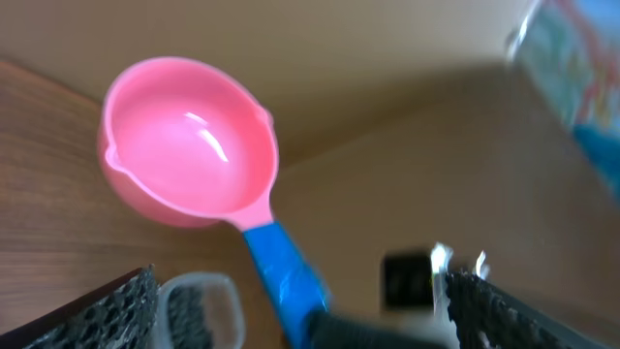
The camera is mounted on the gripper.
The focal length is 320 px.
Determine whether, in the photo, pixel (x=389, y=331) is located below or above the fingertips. In the photo, pixel (x=389, y=331) is below the fingertips.
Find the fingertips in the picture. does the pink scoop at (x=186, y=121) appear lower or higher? The pink scoop at (x=186, y=121) is higher in the picture.
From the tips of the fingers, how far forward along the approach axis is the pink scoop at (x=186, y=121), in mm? 82 mm ahead.
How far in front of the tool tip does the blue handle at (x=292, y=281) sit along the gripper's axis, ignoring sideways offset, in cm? Looks like 3 cm.
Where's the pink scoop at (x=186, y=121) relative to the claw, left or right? Left, as far as I can tell.
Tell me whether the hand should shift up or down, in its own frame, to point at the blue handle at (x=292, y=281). Shift down.
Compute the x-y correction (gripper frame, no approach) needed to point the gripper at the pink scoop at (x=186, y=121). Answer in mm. Move the gripper 62 mm to the left and 27 mm up.
